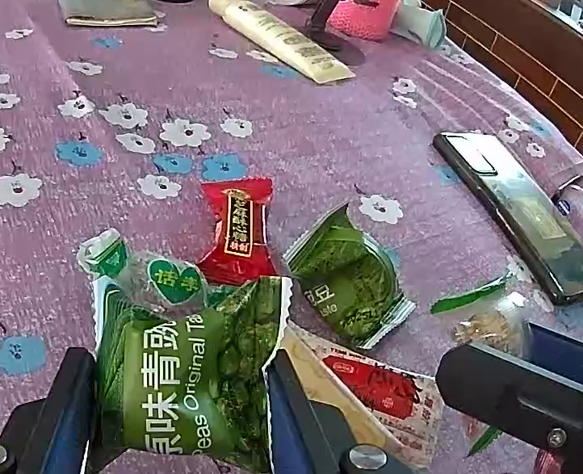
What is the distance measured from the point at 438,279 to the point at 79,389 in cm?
20.1

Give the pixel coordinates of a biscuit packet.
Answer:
(376, 390)

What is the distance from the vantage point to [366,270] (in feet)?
0.662

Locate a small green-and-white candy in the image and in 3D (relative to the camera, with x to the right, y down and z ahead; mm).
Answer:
[158,273], at (-48, 13, 175)

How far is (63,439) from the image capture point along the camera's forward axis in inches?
3.11

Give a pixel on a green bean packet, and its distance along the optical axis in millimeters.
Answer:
(348, 277), 207 millimeters

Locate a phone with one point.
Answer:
(517, 216)

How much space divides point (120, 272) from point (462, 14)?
48.65 inches

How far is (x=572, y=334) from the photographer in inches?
10.23

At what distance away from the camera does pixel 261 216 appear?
217mm

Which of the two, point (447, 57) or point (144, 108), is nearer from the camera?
point (144, 108)

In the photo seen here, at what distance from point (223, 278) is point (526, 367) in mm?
122

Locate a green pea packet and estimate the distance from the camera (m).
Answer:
(182, 354), 0.100 m

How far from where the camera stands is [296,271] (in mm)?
192

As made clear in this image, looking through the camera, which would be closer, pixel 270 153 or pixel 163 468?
pixel 163 468

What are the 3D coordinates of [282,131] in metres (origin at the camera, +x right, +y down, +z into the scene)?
(-0.005, -0.066, 0.306)

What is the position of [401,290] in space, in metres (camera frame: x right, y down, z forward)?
(0.052, 0.024, 0.226)

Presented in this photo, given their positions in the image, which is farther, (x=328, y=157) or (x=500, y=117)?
(x=500, y=117)

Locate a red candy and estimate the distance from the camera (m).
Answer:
(236, 228), 0.205 m

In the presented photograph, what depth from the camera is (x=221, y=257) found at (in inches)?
7.72

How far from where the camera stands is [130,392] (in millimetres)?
95

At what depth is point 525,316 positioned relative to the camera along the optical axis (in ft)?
0.473

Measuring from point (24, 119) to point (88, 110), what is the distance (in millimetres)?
38
